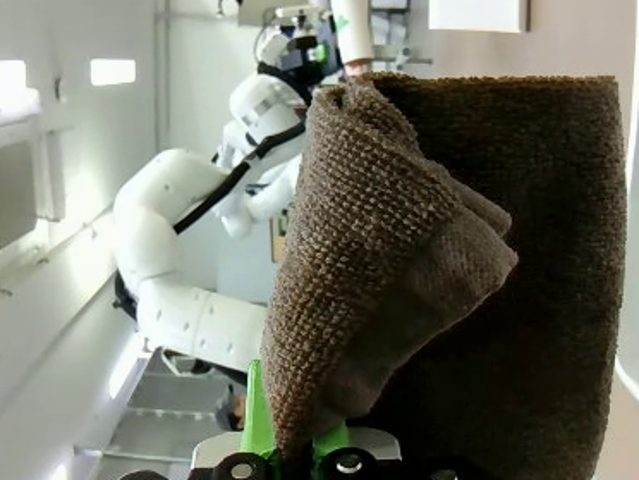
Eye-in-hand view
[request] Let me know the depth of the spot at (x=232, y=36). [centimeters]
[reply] 549.5 cm.
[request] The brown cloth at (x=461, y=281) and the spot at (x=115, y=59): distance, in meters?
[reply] 4.881 m.
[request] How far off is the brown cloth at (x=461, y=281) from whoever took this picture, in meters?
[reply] 0.106 m.
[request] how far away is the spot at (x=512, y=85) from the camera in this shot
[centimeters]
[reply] 11.6 cm.
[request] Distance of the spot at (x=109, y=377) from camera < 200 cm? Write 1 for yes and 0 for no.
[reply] 0
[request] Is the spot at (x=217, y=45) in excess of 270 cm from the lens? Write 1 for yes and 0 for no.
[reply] 1
